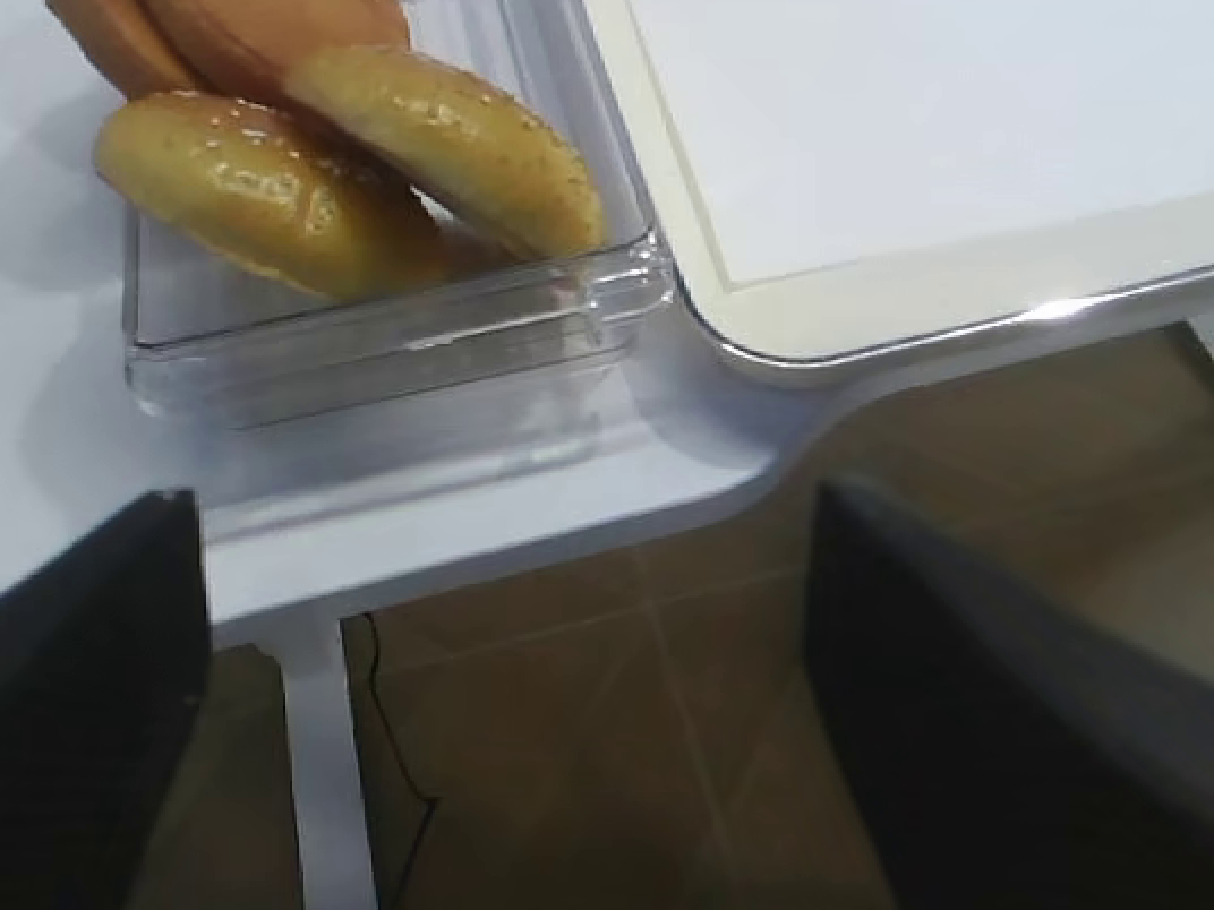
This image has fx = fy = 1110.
[INFO] length estimate for the buns (cm): 8
